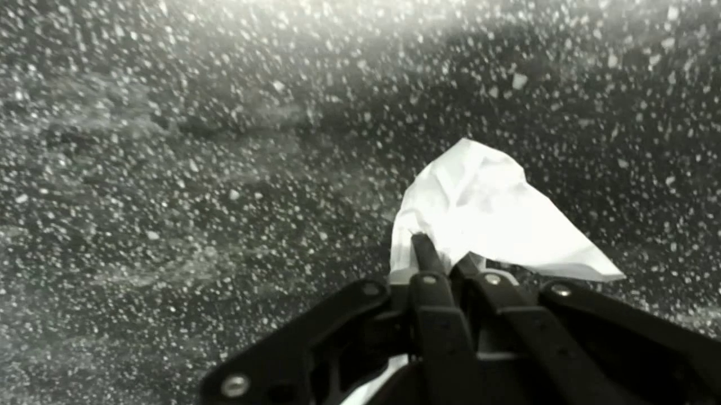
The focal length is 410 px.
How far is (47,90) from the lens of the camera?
175 millimetres

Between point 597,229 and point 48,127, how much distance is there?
0.785 ft

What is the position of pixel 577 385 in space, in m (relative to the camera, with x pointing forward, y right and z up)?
(0.076, 0.039, -0.033)

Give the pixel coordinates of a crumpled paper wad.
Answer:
[495, 219]

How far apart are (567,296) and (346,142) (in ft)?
0.322

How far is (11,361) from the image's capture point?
0.756 feet

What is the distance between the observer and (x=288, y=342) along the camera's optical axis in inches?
3.80

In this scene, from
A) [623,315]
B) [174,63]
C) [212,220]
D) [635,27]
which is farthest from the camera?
[212,220]

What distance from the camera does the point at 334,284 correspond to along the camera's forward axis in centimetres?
19.3

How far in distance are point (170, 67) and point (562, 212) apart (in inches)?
6.71

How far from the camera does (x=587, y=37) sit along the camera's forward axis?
148 millimetres

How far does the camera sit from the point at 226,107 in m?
0.170

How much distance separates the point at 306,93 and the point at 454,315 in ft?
0.347

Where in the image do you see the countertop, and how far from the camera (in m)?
(197, 169), 0.180 m

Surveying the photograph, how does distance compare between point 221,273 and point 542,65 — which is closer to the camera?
point 542,65

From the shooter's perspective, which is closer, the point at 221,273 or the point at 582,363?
the point at 582,363

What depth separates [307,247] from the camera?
0.188 metres

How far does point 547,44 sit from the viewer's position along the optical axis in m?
0.150

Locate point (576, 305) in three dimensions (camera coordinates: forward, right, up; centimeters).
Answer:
(11.3, 5.9, -2.8)
